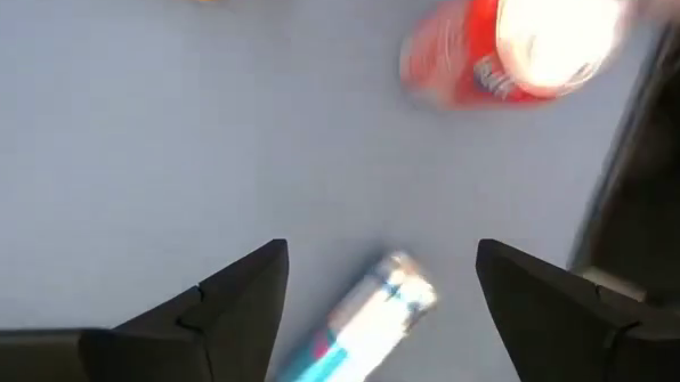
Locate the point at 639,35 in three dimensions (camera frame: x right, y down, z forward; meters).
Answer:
(0.218, -0.113, 0.261)

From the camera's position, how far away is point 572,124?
0.889 feet

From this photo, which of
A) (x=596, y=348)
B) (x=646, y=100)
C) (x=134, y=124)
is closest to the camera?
(x=596, y=348)

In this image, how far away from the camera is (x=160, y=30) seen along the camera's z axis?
0.216 metres

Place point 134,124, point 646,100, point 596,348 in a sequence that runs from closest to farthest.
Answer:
point 596,348, point 134,124, point 646,100

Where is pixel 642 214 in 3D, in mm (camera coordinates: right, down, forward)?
(256, 20, 303)

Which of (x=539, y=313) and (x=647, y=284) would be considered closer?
(x=539, y=313)

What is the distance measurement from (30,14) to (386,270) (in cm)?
26.6

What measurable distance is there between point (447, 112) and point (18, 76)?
260 millimetres

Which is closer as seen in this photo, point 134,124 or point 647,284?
point 134,124

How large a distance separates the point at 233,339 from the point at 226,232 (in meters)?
0.194

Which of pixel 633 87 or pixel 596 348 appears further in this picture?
pixel 633 87

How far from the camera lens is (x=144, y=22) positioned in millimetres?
214

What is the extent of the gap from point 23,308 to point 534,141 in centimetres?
37.2

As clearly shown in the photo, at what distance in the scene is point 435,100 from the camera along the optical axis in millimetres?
241

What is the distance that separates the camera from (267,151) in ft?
0.798

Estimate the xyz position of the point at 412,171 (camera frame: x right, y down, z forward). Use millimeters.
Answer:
(51, -14, 262)

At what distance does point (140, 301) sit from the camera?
0.257 metres

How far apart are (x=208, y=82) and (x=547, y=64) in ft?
0.604

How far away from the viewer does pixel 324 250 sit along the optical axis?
267 mm

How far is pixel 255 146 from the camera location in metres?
0.242

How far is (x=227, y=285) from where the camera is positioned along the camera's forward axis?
75mm

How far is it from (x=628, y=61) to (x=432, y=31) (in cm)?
16.9
